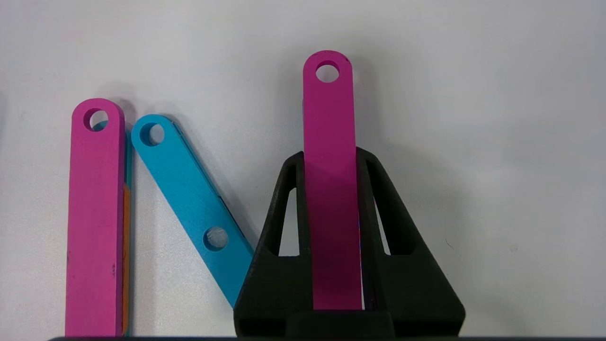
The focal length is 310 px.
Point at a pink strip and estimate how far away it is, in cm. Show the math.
Location: (93, 295)
Edges: (68, 217), (122, 218)
Apparent size = sqrt((122 - 68)^2 + (218 - 217)^2) = 54 px
True size ≈ 2.1 cm
Distance = focal length * true size / apparent size = 310 * 2.1 / 54 = 12.1 cm
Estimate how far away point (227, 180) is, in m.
0.134
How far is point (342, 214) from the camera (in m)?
0.117
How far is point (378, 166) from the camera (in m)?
0.116
